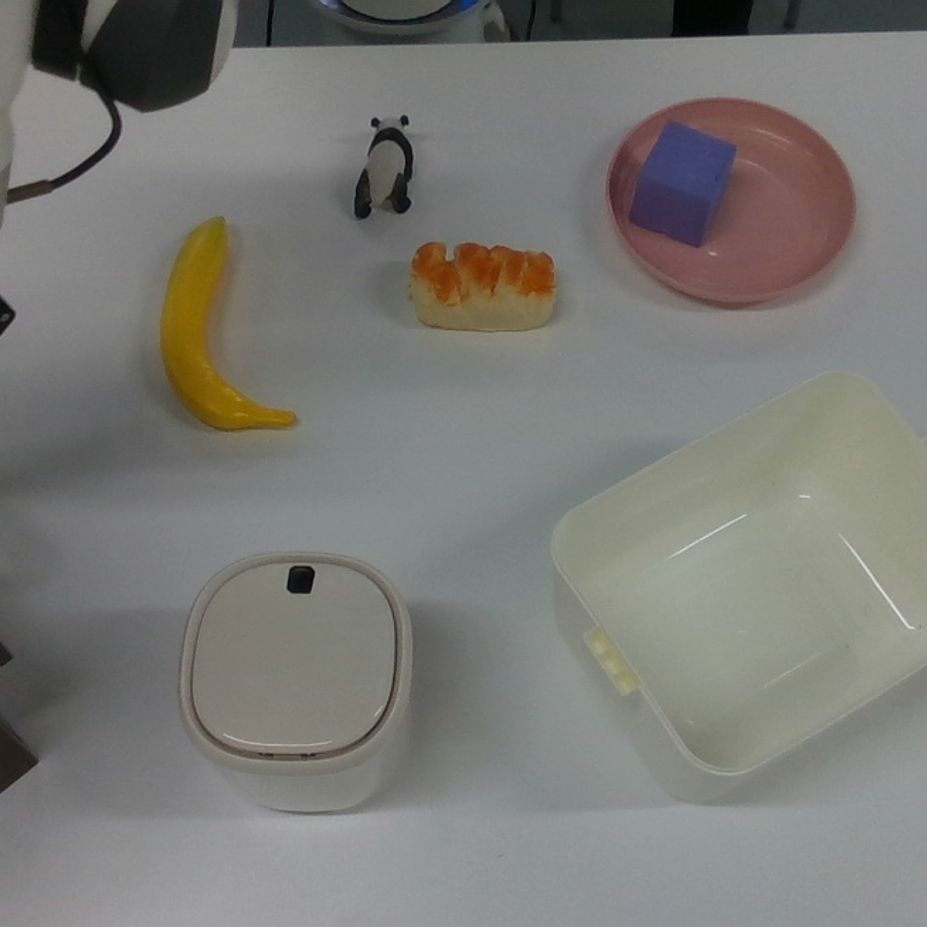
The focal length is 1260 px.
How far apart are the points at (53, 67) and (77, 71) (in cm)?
1.3
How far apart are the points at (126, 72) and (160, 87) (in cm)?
1.8
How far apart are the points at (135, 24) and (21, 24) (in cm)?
7.2
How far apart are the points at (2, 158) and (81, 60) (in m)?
0.065
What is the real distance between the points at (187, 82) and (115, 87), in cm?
3.6
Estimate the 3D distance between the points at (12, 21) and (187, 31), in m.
0.097
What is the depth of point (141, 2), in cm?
59.5
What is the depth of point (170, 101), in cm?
64.2
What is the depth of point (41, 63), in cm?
62.5
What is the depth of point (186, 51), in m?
0.613
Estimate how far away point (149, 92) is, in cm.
62.6
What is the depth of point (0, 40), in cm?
53.3
